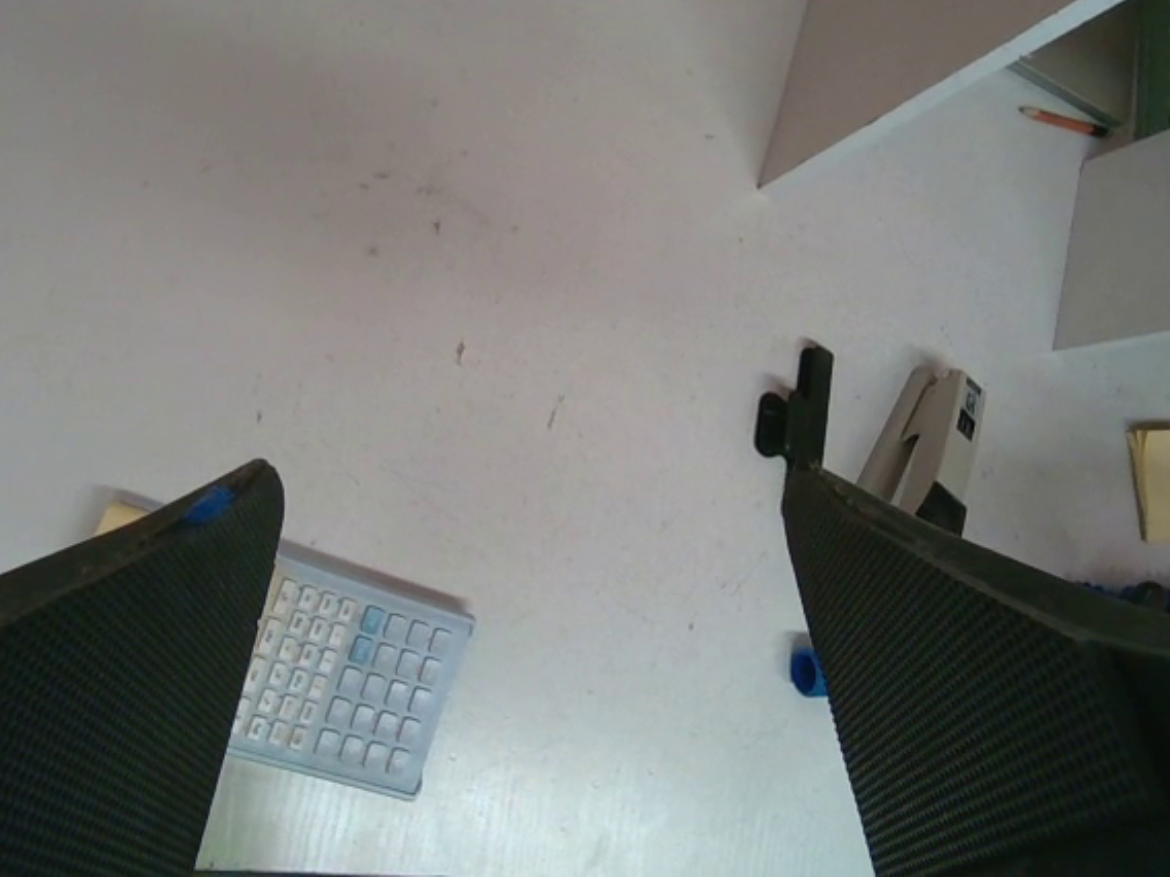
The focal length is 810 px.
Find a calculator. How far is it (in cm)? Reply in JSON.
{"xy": [355, 659], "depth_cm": 34.6}
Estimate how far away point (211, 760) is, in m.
0.12
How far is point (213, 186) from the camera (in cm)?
36.2
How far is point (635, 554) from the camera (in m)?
0.41
